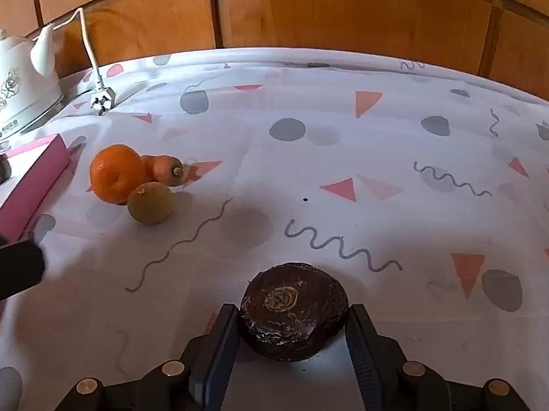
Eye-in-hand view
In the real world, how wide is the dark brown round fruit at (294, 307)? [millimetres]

To fit around the dark brown round fruit at (294, 307), the fingers should spread 41mm.

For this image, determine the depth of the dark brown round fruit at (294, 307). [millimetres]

The z-distance from the camera to the dark brown round fruit at (294, 307) is 108mm.

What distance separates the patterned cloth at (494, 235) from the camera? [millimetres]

Relative to the camera, the patterned cloth at (494, 235) sits at a depth of 164mm.

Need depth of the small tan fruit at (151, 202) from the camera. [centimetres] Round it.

The depth of the small tan fruit at (151, 202) is 16cm.

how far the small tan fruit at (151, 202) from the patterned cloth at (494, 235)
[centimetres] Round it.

The patterned cloth at (494, 235) lies at a distance from the small tan fruit at (151, 202) of about 22cm.

